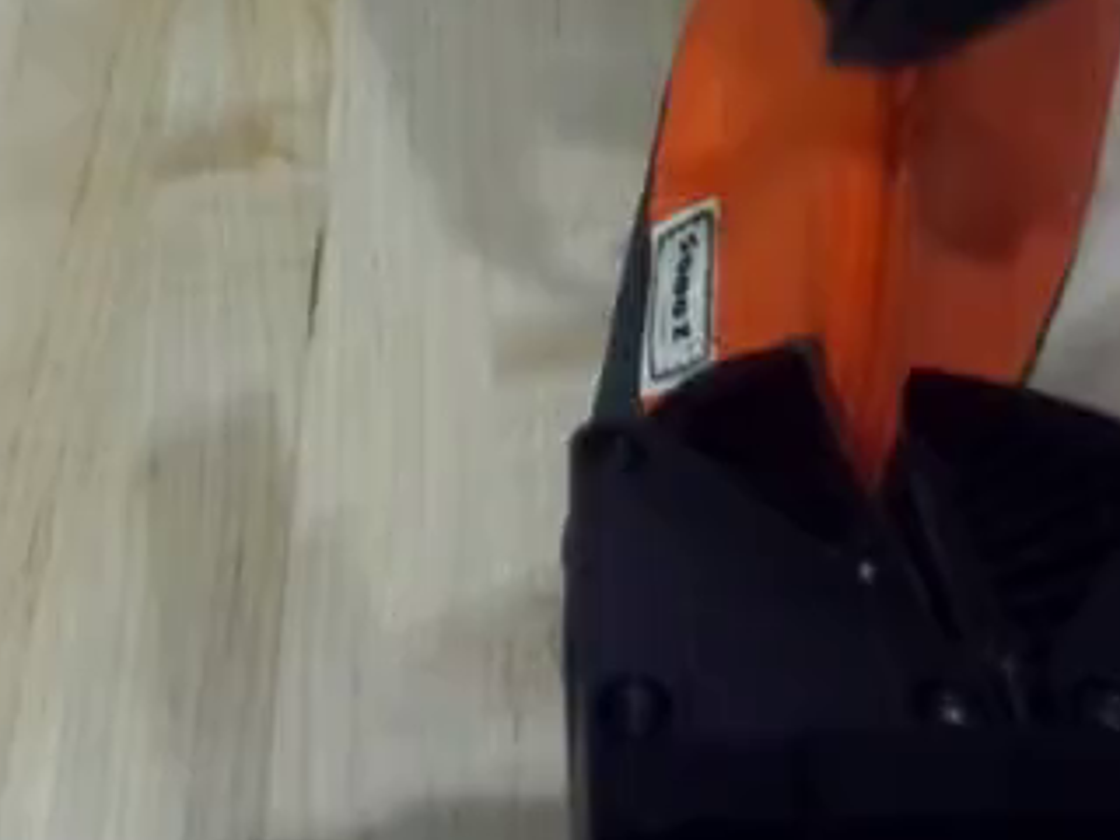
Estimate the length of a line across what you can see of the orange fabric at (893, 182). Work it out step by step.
Physical size ≈ 7.6 cm
Edge pixels: (664, 135), (1081, 222)
Apparent size = √((1081 - 664)² + (222 - 135)²) = 426 px
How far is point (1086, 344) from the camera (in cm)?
28.4
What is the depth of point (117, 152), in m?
0.336
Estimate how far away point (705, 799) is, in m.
0.107
